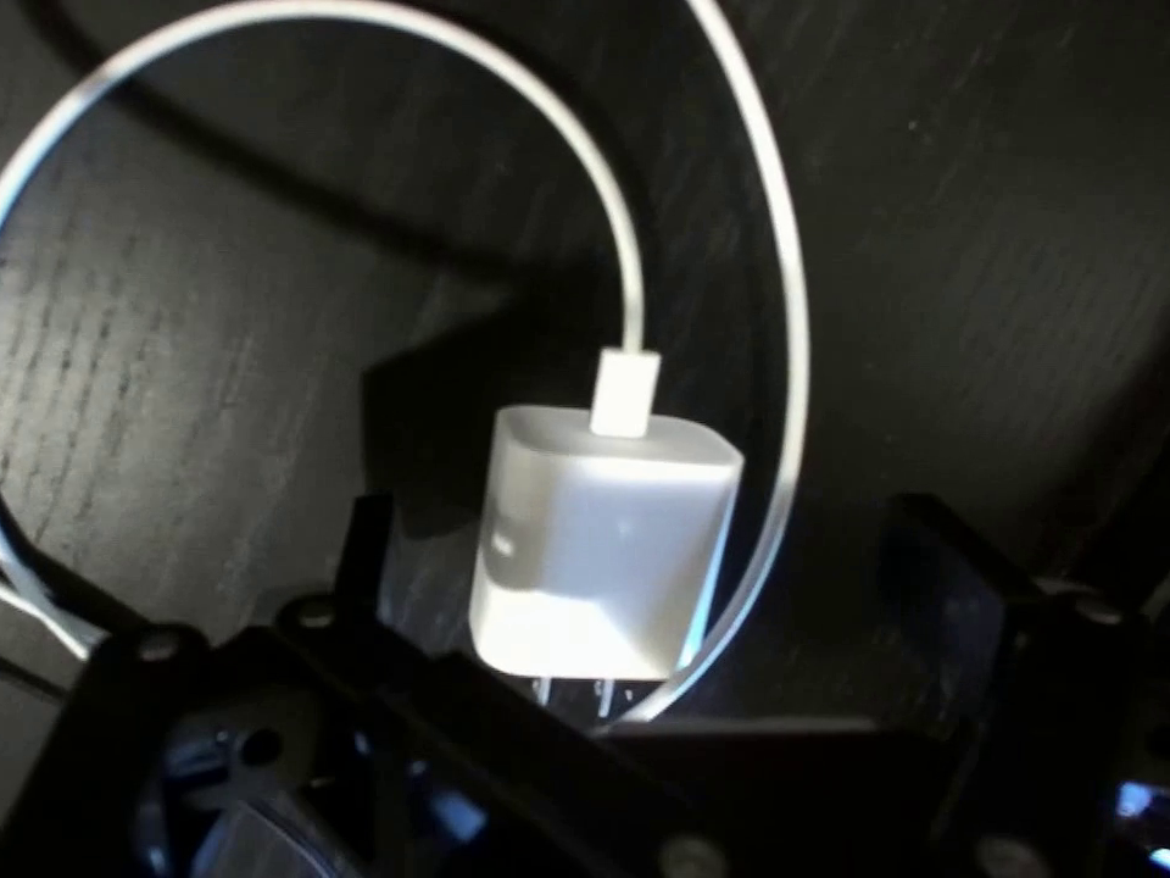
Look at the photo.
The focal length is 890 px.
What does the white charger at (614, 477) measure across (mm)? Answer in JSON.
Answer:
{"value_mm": 41}
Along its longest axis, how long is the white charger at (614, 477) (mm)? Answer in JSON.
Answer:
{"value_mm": 58}
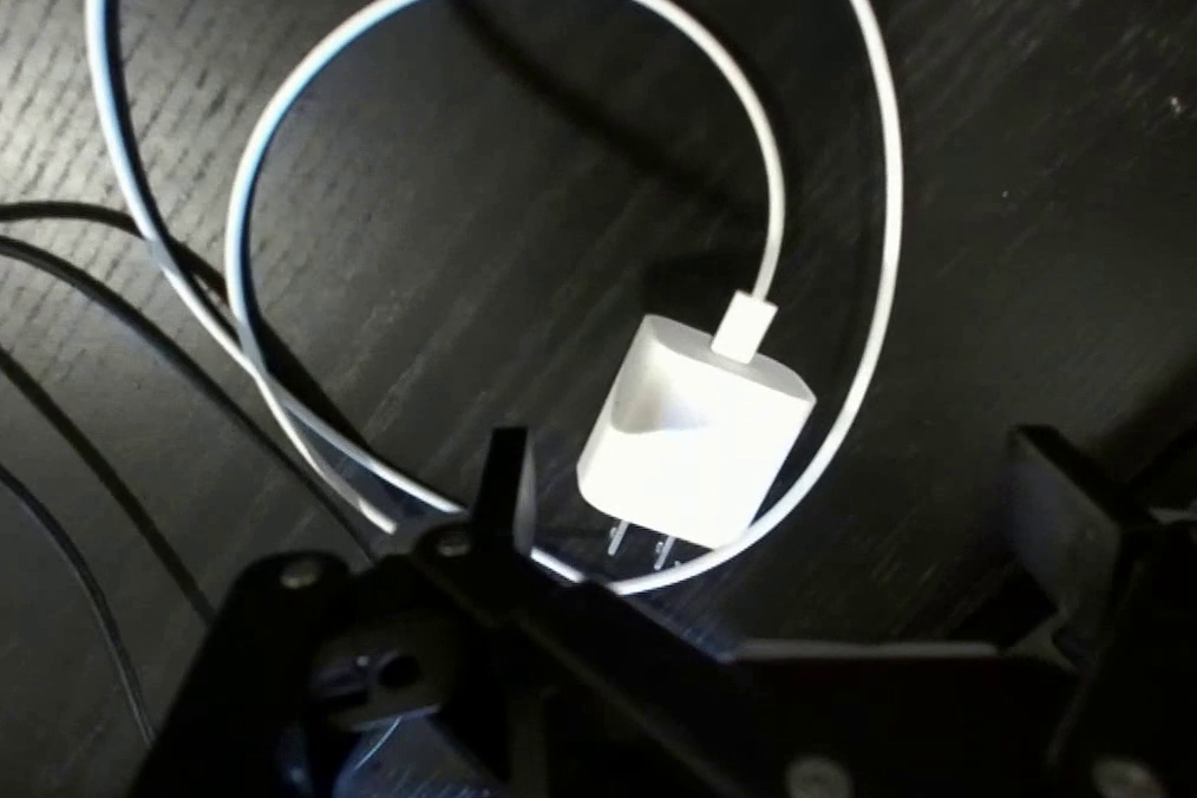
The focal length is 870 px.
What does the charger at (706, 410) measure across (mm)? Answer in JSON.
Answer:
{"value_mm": 42}
